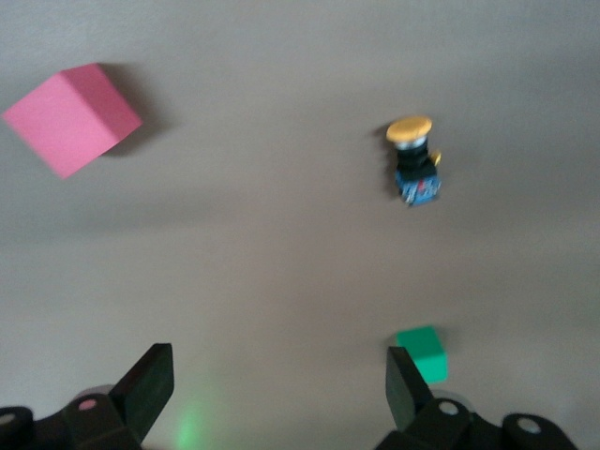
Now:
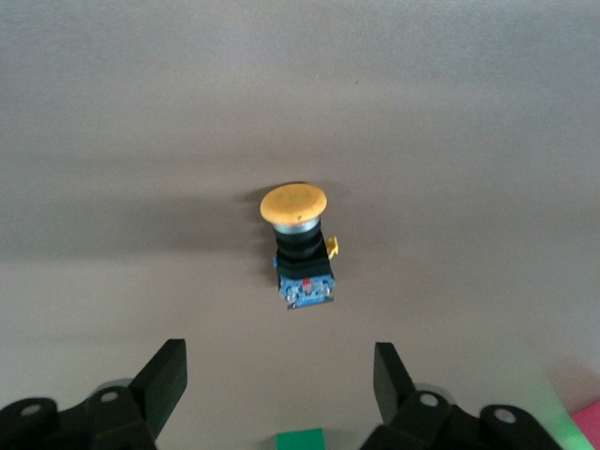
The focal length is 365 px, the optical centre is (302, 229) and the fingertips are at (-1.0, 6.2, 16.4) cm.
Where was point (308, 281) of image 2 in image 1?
[422, 184]
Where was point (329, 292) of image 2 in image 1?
[436, 191]
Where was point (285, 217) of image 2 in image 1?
[404, 135]
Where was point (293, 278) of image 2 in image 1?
[411, 183]
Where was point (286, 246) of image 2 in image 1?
[405, 159]
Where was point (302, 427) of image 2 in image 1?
[416, 325]
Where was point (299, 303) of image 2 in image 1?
[416, 202]
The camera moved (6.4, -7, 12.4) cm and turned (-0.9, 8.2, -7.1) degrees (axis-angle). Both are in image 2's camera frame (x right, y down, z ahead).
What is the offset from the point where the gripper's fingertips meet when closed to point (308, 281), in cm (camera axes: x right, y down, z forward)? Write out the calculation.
Match in image 1: (422, 184)
Lens distortion: small
Corrected for the turn = (422, 184) rotated by (0.9, -8.2, 7.1) degrees = (371, 191)
Parallax in y = 191 - 281 = -90 px
Pixels from centre = 191 - 229 = -38 px
Depth = (focal length · move down - pixels from centre · move ahead) / parallax = (365 · (-7) - (-38) · 12.4) / (-90) = (-2555 - (-471.2)) / (-90) = -2083.8 / (-90) = 23.2 cm
Right of the camera = (x - centre x) · depth / focal length = (308 - 302) · 23.2 / 365 = 0.4 cm
Down from the camera = (y - centre y) · depth / focal length = (281 - 229) · 23.2 / 365 = 3.3 cm
Offset = (right, down, depth) - fingertips = (0.4, 3.3, 23.2) - (-1.0, 6.2, 16.4) = (1.4, -2.9, 6.8) cm
If I closed now, would that point be between the fingertips? no
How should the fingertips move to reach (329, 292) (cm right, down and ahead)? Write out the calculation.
Match in image 1: (436, 191)
Lens distortion: small
Corrected for the turn = (436, 191) rotated by (0.9, -8.2, 7.1) degrees = (383, 200)
Parallax in y = 200 - 292 = -92 px
Pixels from centre = 200 - 229 = -29 px
Depth = (focal length · move down - pixels from centre · move ahead) / parallax = (365 · (-7) - (-29) · 12.4) / (-92) = (-2555 - (-359.6)) / (-92) = -2195.4 / (-92) = 23.9 cm
Right of the camera = (x - centre x) · depth / focal length = (329 - 302) · 23.9 / 365 = 1.8 cm
Down from the camera = (y - centre y) · depth / focal length = (292 - 229) · 23.9 / 365 = 4.1 cm
Offset = (right, down, depth) - fingertips = (1.8, 4.1, 23.9) - (-1.0, 6.2, 16.4) = (2.8, -2.1, 7.5) cm
If I closed now, would that point be between the fingertips? no
